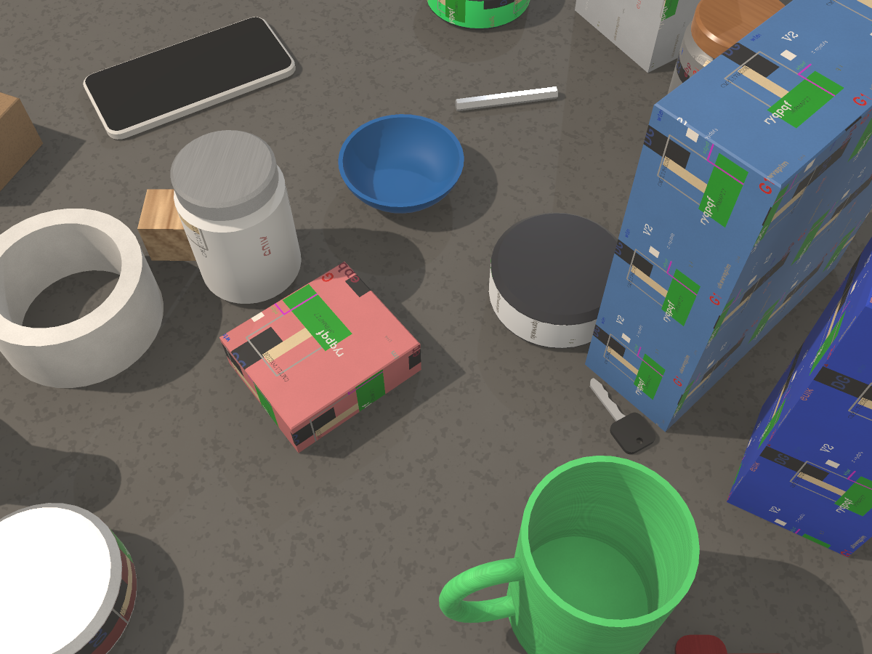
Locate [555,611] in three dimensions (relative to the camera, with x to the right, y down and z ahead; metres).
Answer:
(0.050, 0.119, 0.372)

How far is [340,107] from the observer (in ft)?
2.18

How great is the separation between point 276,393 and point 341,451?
0.05m

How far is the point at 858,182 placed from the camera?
17.54 inches

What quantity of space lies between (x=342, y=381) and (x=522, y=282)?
0.404ft

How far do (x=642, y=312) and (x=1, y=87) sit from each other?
0.52 meters

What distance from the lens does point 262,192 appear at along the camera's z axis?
1.623ft

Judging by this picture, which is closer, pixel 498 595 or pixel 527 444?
pixel 498 595

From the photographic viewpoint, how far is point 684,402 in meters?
0.50

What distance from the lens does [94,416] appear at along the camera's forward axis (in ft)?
1.72

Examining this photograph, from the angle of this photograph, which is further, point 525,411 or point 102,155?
point 102,155

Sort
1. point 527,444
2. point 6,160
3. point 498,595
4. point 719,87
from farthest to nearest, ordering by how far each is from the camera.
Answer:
point 6,160
point 527,444
point 498,595
point 719,87

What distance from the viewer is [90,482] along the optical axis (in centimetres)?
50.2

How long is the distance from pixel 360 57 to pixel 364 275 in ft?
0.69

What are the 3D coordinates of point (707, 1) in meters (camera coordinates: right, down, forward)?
(0.171, -0.205, 0.561)

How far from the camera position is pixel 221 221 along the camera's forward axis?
19.66 inches

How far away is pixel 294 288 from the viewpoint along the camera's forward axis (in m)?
0.57
